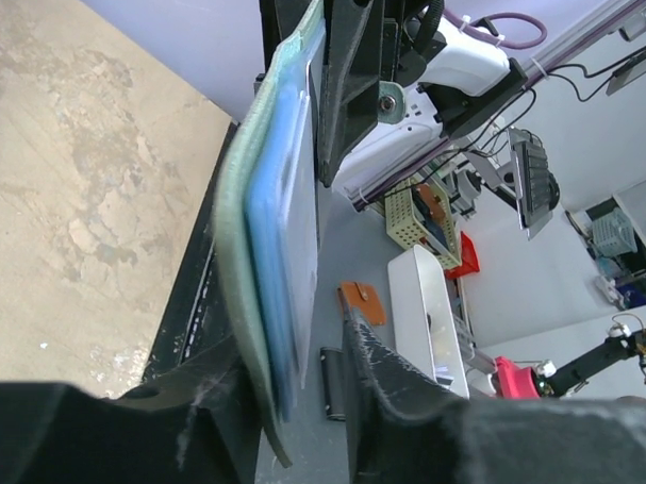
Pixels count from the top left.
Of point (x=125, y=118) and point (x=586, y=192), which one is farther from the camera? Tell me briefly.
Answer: Farther: point (x=586, y=192)
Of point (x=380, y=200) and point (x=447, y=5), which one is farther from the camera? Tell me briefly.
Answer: Farther: point (x=380, y=200)
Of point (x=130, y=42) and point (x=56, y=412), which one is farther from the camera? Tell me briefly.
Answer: Farther: point (x=130, y=42)
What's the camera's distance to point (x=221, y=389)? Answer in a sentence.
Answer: I'd estimate 75 mm.
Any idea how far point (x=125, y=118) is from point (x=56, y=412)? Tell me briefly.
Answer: Looks like 653 mm.
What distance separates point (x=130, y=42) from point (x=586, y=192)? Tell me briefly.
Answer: 3007 mm or so.
